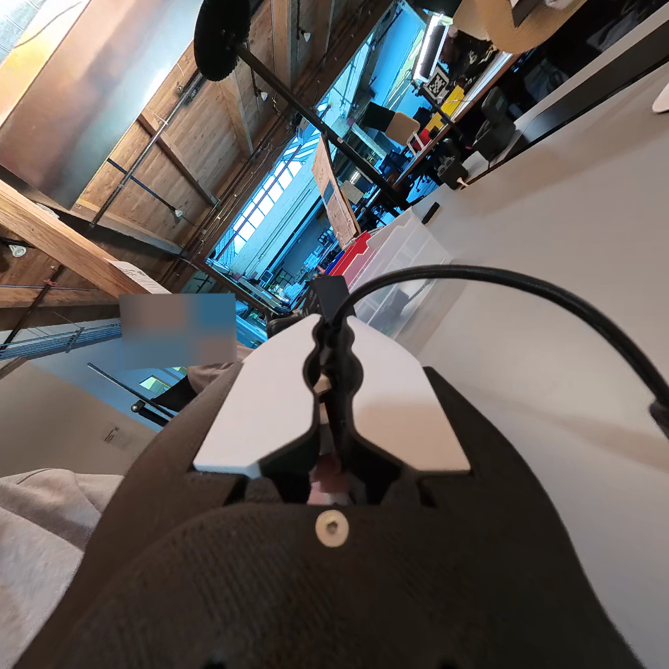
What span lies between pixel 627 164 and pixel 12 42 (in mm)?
2438

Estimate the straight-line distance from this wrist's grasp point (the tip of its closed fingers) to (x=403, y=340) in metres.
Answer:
0.27

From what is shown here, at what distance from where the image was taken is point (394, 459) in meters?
0.07

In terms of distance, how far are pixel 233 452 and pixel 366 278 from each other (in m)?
0.35

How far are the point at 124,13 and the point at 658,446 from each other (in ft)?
9.81

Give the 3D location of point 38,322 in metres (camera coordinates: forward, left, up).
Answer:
(3.805, 4.012, 0.163)

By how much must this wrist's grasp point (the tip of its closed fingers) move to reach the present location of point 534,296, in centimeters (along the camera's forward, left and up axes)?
(9.4, -17.1, 2.6)

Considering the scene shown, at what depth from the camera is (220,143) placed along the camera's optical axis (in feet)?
15.87

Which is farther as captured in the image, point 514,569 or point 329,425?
point 329,425

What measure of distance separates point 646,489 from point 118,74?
284.7 cm

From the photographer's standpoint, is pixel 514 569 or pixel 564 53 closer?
pixel 514 569

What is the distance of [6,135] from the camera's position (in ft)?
5.64

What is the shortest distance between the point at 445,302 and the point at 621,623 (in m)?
0.30

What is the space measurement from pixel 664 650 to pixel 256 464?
148 millimetres

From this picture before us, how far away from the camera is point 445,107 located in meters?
2.24

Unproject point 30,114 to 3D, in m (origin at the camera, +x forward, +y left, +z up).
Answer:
(1.731, 1.873, 1.355)

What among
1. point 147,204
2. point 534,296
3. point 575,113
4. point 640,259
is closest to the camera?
point 640,259

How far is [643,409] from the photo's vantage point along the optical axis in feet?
0.44

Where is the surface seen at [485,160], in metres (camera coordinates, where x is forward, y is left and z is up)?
(0.609, -0.327, 0.379)

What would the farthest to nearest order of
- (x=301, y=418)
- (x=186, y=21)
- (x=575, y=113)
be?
(x=186, y=21) → (x=575, y=113) → (x=301, y=418)

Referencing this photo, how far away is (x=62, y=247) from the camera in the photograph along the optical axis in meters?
1.67

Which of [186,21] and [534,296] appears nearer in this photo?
[534,296]

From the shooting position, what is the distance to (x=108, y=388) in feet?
12.51

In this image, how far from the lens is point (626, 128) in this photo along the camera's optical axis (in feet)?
0.90

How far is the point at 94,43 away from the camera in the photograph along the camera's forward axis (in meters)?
1.75

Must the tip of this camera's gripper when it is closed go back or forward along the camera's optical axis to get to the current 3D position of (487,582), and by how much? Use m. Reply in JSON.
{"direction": "back", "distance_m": 0.101}

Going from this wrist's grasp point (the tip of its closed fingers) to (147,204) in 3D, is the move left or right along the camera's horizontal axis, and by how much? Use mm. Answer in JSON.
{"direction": "left", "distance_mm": 2868}
